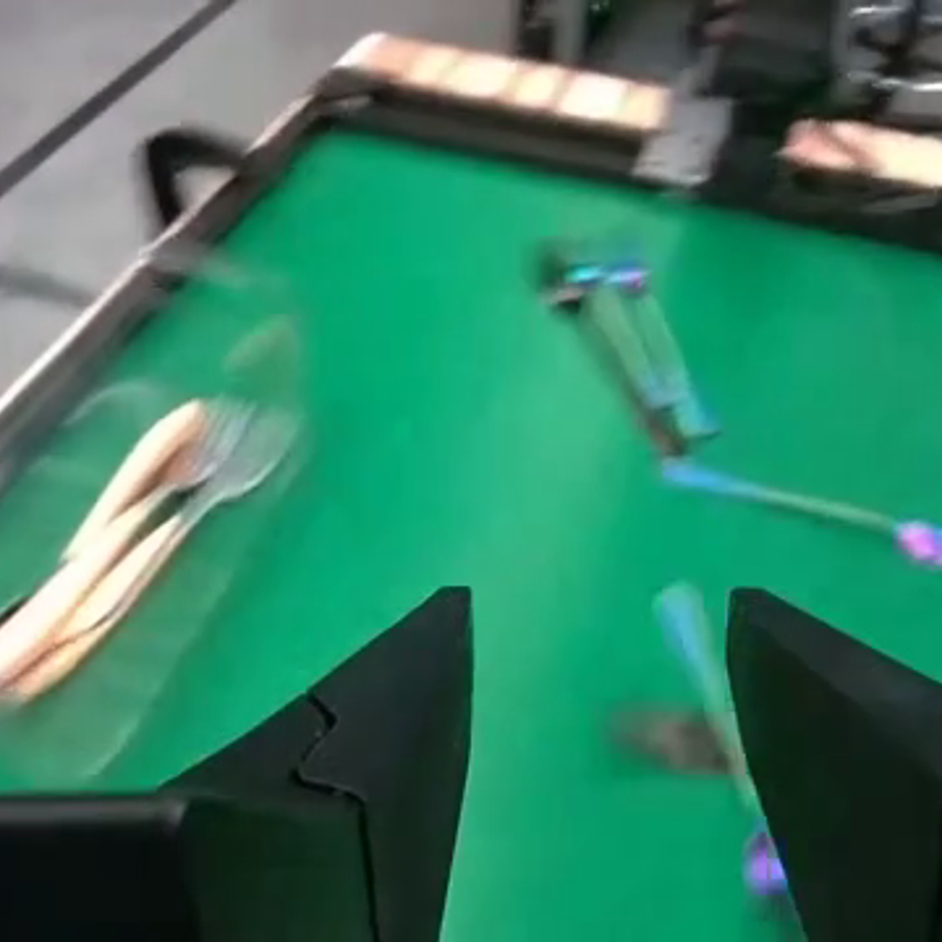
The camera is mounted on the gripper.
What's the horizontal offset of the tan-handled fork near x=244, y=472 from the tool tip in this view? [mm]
Left: 168 mm.

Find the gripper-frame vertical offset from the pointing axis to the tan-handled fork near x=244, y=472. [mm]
Down: 102 mm.

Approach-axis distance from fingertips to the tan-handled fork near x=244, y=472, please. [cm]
34.9 cm.

